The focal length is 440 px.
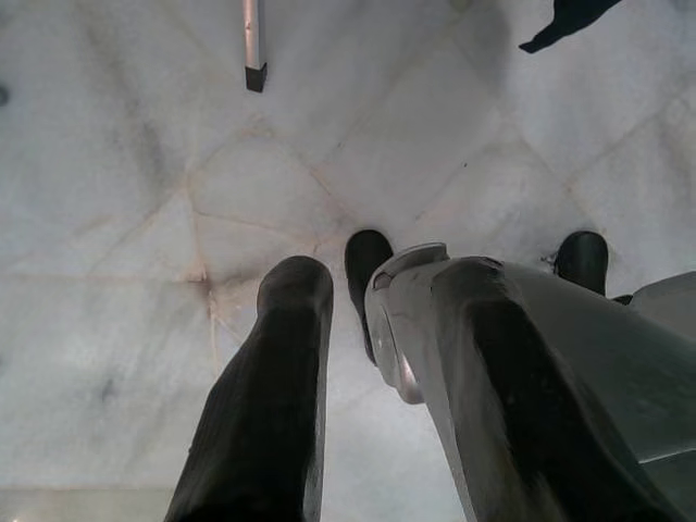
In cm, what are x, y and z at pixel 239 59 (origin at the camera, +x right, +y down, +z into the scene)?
(-14.5, -26.5, 57.0)

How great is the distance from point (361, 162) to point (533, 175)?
0.24m

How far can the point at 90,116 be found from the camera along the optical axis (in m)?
0.57

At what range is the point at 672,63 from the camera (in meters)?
0.60

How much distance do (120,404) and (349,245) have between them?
395 millimetres

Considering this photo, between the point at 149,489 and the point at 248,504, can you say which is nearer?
the point at 248,504

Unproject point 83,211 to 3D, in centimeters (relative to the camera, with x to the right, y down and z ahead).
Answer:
(-36.2, -6.9, 58.9)

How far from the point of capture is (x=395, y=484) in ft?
2.08

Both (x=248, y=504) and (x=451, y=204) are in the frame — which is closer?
(x=248, y=504)

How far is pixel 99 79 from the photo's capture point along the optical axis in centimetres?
57.1

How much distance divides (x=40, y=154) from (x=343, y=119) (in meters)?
0.41

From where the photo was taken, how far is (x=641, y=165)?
60.9 cm

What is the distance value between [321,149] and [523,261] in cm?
31.9

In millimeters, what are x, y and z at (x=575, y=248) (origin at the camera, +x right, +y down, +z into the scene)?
(310, -19, 607)

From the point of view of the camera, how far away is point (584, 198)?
61.1 centimetres

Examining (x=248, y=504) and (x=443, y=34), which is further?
(x=443, y=34)

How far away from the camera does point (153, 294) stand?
0.60 m

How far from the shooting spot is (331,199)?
23.47 inches

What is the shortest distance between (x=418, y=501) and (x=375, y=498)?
6.2 centimetres

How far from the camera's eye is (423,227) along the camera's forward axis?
605 mm

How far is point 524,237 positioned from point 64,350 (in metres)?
0.66
